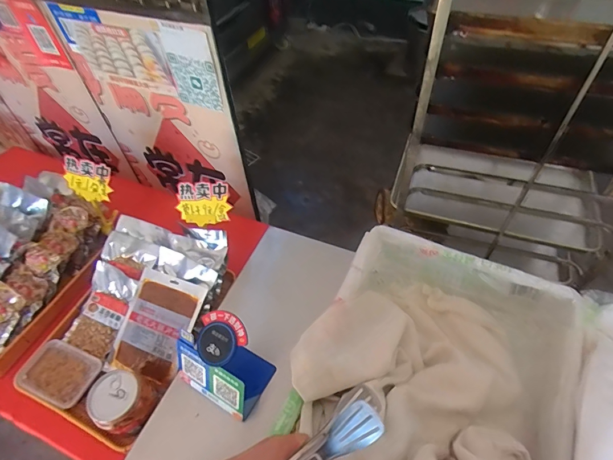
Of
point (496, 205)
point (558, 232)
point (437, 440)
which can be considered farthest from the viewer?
point (558, 232)

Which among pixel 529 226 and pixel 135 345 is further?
pixel 529 226

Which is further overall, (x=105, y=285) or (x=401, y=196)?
(x=401, y=196)

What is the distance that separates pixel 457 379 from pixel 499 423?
110mm

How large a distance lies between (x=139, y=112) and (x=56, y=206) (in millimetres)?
378

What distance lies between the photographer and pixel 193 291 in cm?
88.9

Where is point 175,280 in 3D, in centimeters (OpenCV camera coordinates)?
(-31.5, 12.2, 91.0)

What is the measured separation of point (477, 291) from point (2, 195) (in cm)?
136.3

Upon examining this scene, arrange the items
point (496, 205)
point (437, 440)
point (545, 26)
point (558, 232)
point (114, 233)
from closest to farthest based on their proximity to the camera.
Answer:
1. point (437, 440)
2. point (545, 26)
3. point (114, 233)
4. point (496, 205)
5. point (558, 232)

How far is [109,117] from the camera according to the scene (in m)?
1.256

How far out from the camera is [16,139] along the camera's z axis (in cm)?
176.4

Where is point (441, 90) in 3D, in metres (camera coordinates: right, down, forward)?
(0.307, -0.316, 0.856)

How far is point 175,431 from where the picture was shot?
0.732 metres

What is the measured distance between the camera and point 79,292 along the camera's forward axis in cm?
98.8

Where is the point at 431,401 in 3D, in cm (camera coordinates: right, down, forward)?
(20.9, 28.8, 63.2)

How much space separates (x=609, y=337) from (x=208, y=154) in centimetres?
105.4

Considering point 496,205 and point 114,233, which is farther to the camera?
point 496,205

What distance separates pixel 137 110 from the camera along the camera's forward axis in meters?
1.142

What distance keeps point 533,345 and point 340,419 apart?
55.3cm

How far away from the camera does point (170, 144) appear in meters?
1.181

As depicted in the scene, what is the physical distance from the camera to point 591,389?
0.555 m

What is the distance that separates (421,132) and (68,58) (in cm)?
111.2

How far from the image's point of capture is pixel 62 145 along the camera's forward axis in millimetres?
1520
